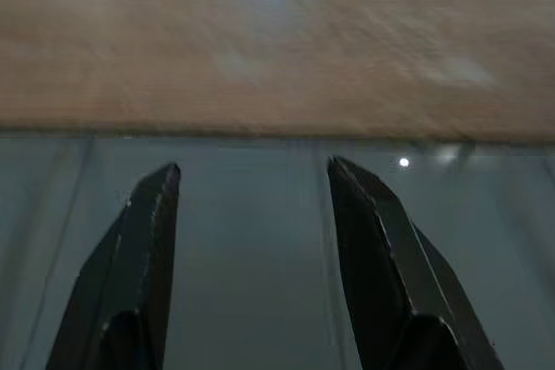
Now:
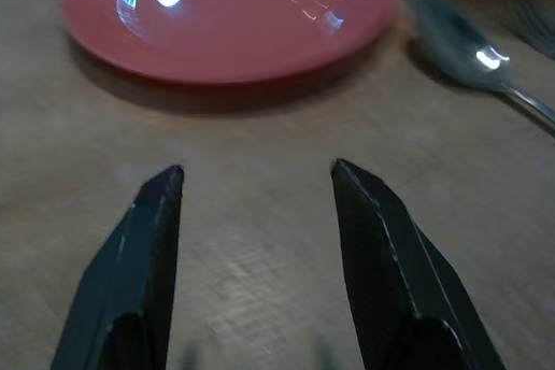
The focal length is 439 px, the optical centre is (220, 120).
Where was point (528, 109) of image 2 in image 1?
out of view
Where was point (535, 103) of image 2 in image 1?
out of view
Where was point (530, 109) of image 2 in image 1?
out of view
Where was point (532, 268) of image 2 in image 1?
out of view
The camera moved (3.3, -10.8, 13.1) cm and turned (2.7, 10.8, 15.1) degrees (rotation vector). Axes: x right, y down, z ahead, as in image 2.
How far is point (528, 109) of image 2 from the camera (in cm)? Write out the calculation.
In image 1: out of view, so can't triangulate
Depth ≈ 20.4 cm
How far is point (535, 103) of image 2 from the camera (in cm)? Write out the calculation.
In image 1: out of view, so can't triangulate
Depth ≈ 20.3 cm
